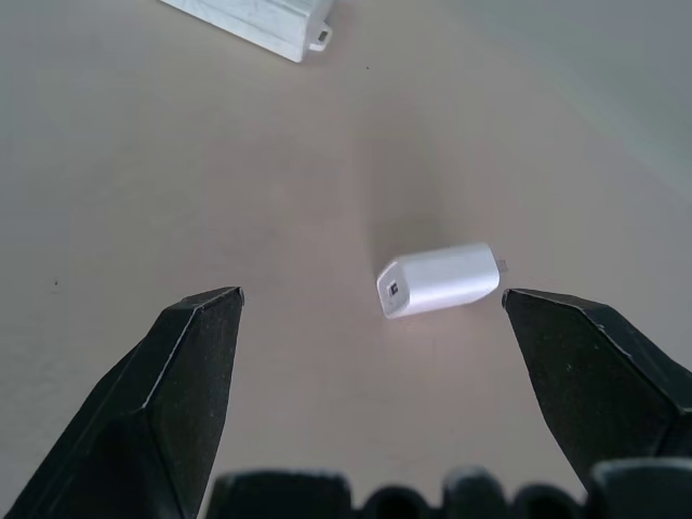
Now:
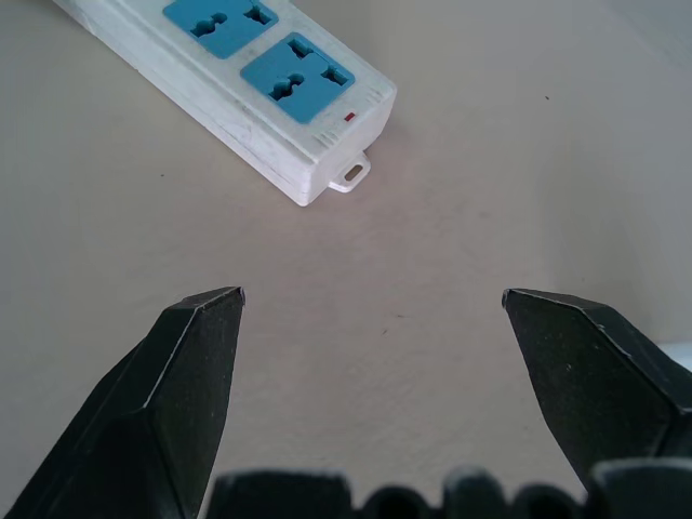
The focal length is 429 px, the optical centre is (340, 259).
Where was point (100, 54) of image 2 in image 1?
out of view
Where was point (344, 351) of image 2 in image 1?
[186, 292]
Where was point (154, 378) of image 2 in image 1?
on the gripper
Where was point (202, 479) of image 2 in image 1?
on the gripper
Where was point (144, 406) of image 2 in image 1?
on the gripper
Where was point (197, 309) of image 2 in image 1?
on the gripper
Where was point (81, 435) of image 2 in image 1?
on the gripper
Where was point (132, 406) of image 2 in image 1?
on the gripper
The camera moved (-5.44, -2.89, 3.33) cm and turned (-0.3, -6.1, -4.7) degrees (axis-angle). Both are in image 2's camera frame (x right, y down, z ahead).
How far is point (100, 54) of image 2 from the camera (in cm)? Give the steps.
Match in image 1: out of view, so can't triangulate
Depth ≈ 19.9 cm
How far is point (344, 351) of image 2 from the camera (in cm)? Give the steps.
Match in image 1: (186, 292)
Lens distortion: small
Corrected for the turn = (186, 292) rotated by (0.3, 6.1, 4.7) degrees = (234, 278)
Parallax in x = 234 − 344 = -110 px
Pixels from centre = 234 − 340 = -106 px
Depth = (focal length × move right − pixels from centre × move ahead) ÷ parallax = (429 × (-5.44) − (-106) × 3.33) ÷ (-110) = (-2333.76 − (-352.98)) ÷ (-110) = -1980.78 ÷ (-110) = 18.0 cm
